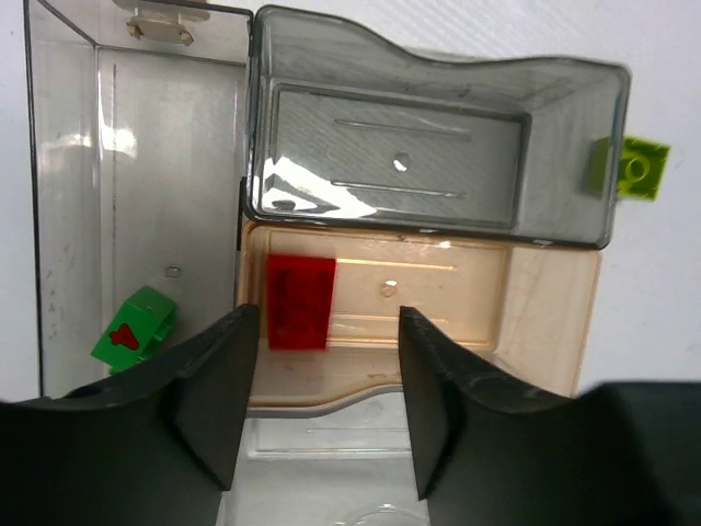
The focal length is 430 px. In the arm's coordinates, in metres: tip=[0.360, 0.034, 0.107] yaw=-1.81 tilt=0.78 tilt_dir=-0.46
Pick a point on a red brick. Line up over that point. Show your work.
Red brick: pixel (301, 302)
Spot straight below the gripper: (304, 282)
Gap right in the image ≈ -0.002 m
Gap up in the image ≈ -0.011 m
Image right, in the arm's axes = (cos(yaw), sin(yaw)) = (cos(-1.81), sin(-1.81)) = (-0.237, -0.972)
Image up, in the arm's axes = (-sin(yaw), cos(yaw)) = (0.972, -0.237)
Move = gap right * image right + gap up * image up = -0.002 * (-0.237, -0.972) + (-0.011) * (0.972, -0.237) = (-0.010, 0.005) m
New position = tip + move = (0.360, 0.034) + (-0.010, 0.005) = (0.350, 0.039) m
Length of the move = sqrt((-0.010)^2 + 0.005^2) = 0.011 m
Lined up before the move (within 0.02 m)? 0.011 < 0.02, so yes
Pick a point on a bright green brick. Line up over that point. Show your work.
Bright green brick: pixel (133, 329)
Spot straight below the gripper: (304, 282)
Gap right in the image ≈ -0.081 m
Gap up in the image ≈ -0.019 m
Image right, in the arm's axes = (cos(yaw), sin(yaw)) = (cos(-1.81), sin(-1.81)) = (-0.237, -0.972)
Image up, in the arm's axes = (-sin(yaw), cos(yaw)) = (0.972, -0.237)
Move = gap right * image right + gap up * image up = -0.081 * (-0.237, -0.972) + (-0.019) * (0.972, -0.237) = (0.001, 0.083) m
New position = tip + move = (0.360, 0.034) + (0.001, 0.083) = (0.361, 0.117) m
Length of the move = sqrt(0.001^2 + 0.083^2) = 0.083 m
Lined up before the move (within 0.02 m)? 0.083 >= 0.02, so no
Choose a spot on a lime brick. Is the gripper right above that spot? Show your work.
Lime brick: pixel (641, 167)
Spot straight below the gripper: (304, 282)
Gap right in the image ≈ 0.192 m
Gap up in the image ≈ 0.060 m
Image right, in the arm's axes = (cos(yaw), sin(yaw)) = (cos(-1.81), sin(-1.81)) = (-0.237, -0.972)
Image up, in the arm's axes = (-sin(yaw), cos(yaw)) = (0.972, -0.237)
Move = gap right * image right + gap up * image up = 0.192 * (-0.237, -0.972) + 0.060 * (0.972, -0.237) = (0.013, -0.201) m
New position = tip + move = (0.360, 0.034) + (0.013, -0.201) = (0.373, -0.167) m
Length of the move = sqrt(0.013^2 + (-0.201)^2) = 0.201 m
Lined up (within 0.02 m)? 0.201 >= 0.02, so no
